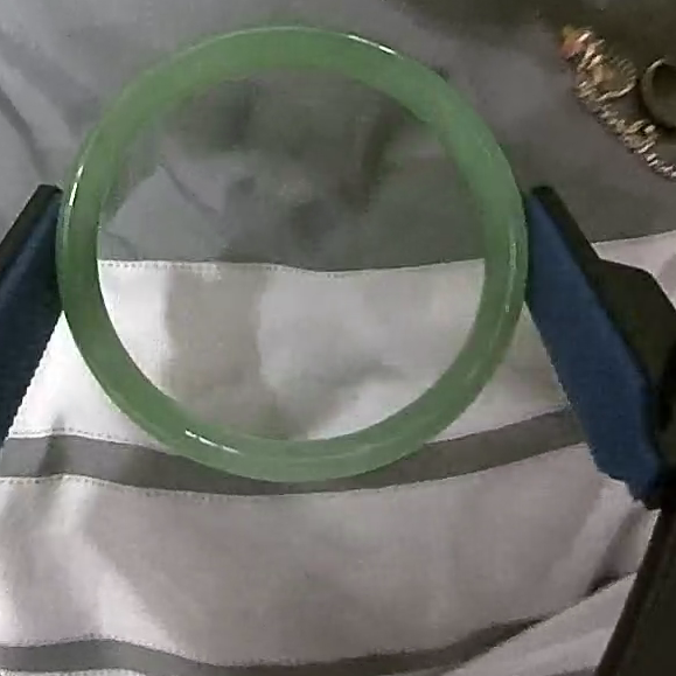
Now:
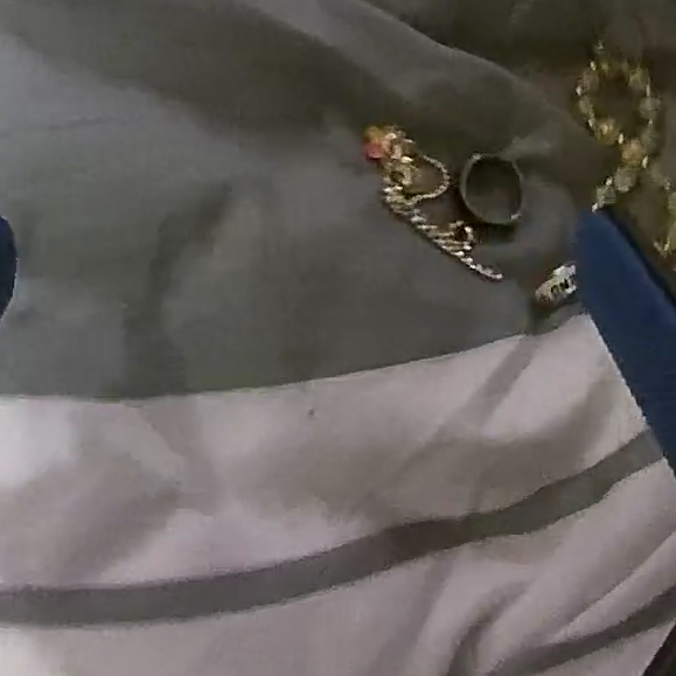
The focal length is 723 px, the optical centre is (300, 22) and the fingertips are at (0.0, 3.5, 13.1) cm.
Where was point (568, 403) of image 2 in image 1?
out of view
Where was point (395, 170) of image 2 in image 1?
[587, 68]
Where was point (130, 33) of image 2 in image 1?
out of view
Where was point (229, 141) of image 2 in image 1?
[437, 33]
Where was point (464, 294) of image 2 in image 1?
[645, 187]
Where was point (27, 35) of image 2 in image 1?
out of view
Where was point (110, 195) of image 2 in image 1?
[325, 77]
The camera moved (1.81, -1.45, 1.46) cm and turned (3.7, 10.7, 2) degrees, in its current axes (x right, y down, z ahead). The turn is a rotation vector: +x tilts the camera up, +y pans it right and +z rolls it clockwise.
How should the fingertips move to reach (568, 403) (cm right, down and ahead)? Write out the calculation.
Same point in image 1: out of view, so can't triangulate
Estimated depth ≈ 14.6 cm
Right of the camera ≈ 6.4 cm
Down from the camera ≈ 9.1 cm
From the fingertips = (right, down, depth) − fingertips = (6.4, 9.1, 14.6) − (0.0, 3.5, 13.1) = (6.4, 5.6, 1.5) cm
Between the fingers? no
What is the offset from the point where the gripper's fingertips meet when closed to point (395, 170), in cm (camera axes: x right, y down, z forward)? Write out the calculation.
Same point in image 1: (587, 68)
Lens distortion: large, but it has little effect on this depth
Without the rotation = (587, 68) rotated by (-3.7, -10.7, -2) degrees = (443, 104)
Disparity in y = 104 − 170 = -66 px
Pixels from centre = 104 − 22 = 82 px
Depth = (focal length × move down − pixels from centre × move ahead) / disparity = (723 × (-1.45) − 82 × 1.46) / (-66) = (-1048.35 − 119.72) / (-66) = -1168.07 / (-66) = 17.7 cm
Right of the camera = (x − centre x) × depth / focal length = (395 − 300) × 17.7 / 723 = 2.3 cm
Down from the camera = (y − centre y) × depth / focal length = (170 − 22) × 17.7 / 723 = 3.6 cm
From the fingertips = (right, down, depth) − fingertips = (2.3, 3.6, 17.7) − (0.0, 3.5, 13.1) = (2.3, 0.1, 4.6) cm
Between the fingers? no
